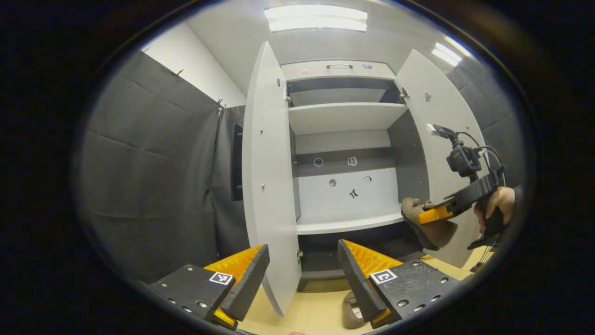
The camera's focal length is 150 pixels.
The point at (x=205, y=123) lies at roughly 96 cm from the camera.
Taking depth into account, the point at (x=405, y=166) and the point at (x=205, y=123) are 132 cm apart.
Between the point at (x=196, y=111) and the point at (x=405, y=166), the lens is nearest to the point at (x=405, y=166).
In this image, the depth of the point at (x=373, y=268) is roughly 8 cm.
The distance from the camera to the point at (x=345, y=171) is 69 cm.
